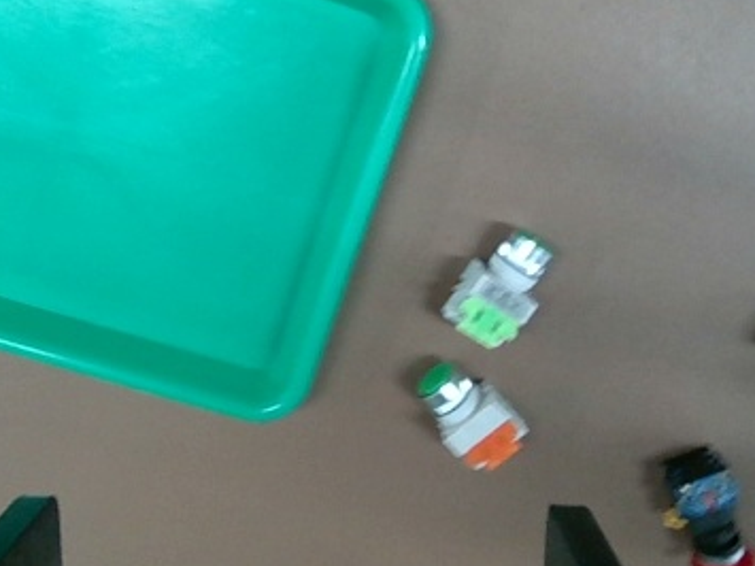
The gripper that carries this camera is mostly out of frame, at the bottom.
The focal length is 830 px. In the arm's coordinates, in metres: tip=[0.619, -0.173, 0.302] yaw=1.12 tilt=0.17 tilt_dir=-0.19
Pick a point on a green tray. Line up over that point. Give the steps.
Green tray: at (39, 109)
Where the gripper would land: (311, 217)
Error right in the picture: about -0.142 m
Error up in the picture: about 0.064 m
Picture right, in the arm's axes = (cos(yaw), sin(yaw)) = (cos(1.12), sin(1.12)) = (0.436, 0.900)
Picture up, in the arm's axes = (-sin(yaw), cos(yaw)) = (-0.900, 0.436)
Move = error right * picture right + error up * picture up = -0.142 * (0.436, 0.900) + 0.064 * (-0.900, 0.436) = (-0.120, -0.100) m
Goal = tip + move = (0.619, -0.173) + (-0.120, -0.100) = (0.499, -0.273) m
Length of the move = sqrt((-0.120)^2 + (-0.100)^2) = 0.156 m
Lined up already (within 0.02 m)? 0.156 >= 0.02, so no
